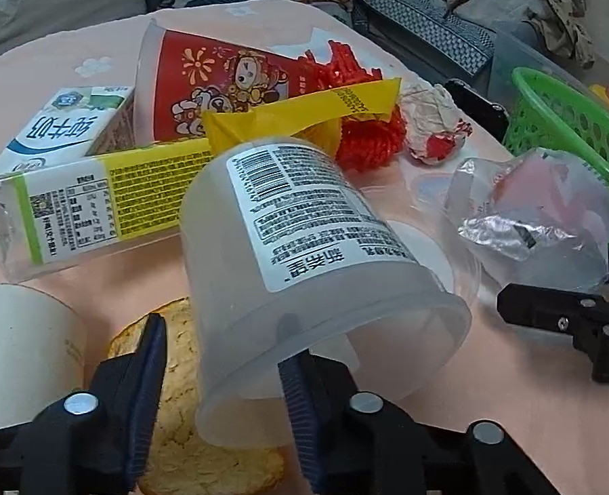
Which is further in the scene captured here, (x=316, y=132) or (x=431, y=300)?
(x=316, y=132)

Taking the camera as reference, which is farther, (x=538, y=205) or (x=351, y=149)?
(x=351, y=149)

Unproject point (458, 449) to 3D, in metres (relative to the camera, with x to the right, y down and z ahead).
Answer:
(0.034, 0.042, 0.076)

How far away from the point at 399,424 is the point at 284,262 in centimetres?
5.1

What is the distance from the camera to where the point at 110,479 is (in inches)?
2.42

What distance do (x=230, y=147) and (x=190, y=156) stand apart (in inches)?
1.41

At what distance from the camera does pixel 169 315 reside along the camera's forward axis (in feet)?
0.54

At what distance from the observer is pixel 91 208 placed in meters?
0.15

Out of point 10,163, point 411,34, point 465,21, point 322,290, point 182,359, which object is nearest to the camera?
point 322,290

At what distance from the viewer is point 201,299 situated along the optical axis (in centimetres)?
12.4

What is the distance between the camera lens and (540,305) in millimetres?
158

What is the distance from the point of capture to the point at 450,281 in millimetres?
227

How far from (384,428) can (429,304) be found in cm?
3.8

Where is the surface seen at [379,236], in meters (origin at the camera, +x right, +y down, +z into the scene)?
(0.022, -0.003, 0.120)

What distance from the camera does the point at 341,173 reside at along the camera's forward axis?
0.15 metres

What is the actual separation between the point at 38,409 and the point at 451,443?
0.405ft

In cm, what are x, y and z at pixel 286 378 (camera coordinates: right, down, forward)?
(-0.4, 3.2, 10.1)

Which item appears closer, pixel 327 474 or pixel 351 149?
pixel 327 474

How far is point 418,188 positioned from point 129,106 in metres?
0.20

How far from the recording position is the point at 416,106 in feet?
0.86

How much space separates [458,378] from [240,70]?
0.21m

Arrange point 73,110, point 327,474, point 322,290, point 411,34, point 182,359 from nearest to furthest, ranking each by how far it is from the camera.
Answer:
point 327,474
point 322,290
point 182,359
point 73,110
point 411,34

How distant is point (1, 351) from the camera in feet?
0.38
